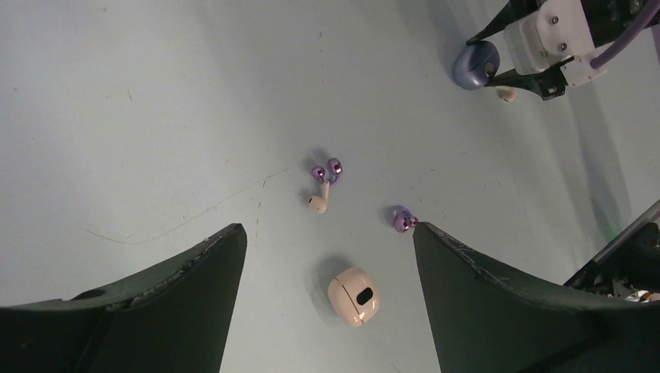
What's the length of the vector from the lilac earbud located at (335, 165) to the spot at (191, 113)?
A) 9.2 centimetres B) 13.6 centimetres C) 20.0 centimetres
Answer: B)
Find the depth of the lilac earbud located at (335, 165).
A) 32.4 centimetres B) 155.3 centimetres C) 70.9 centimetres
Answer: A)
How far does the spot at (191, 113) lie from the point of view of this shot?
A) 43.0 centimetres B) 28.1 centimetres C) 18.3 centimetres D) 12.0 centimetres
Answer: B)
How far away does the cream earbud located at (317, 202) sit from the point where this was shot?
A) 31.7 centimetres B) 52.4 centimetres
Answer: A)
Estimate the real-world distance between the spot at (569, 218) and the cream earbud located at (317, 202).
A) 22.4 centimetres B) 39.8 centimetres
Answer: B)
